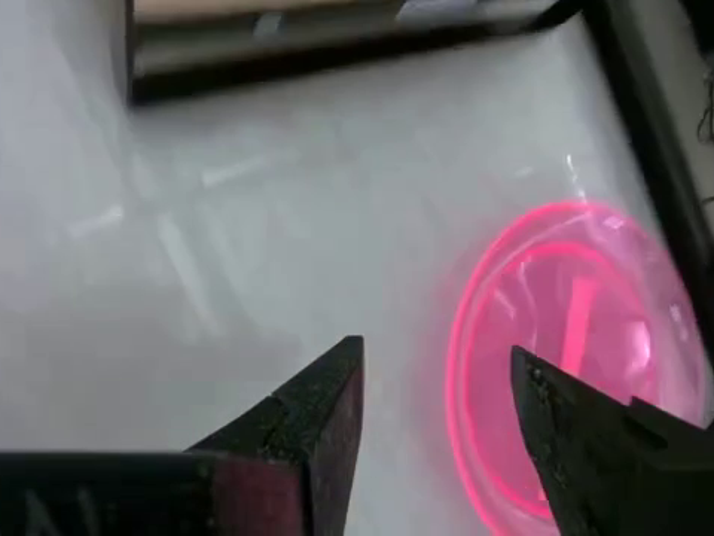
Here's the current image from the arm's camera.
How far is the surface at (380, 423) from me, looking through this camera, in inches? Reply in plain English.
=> That's 6.7 inches.
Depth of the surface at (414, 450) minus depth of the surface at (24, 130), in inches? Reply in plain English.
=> Around 1.5 inches, I think.
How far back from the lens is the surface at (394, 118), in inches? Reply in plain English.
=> Close to 7.4 inches.
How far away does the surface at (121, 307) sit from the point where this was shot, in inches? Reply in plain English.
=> It's 5.5 inches away.
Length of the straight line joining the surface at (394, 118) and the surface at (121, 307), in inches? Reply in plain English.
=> Just about 4.6 inches.
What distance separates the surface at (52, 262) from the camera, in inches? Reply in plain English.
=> The camera is 5.3 inches from the surface at (52, 262).
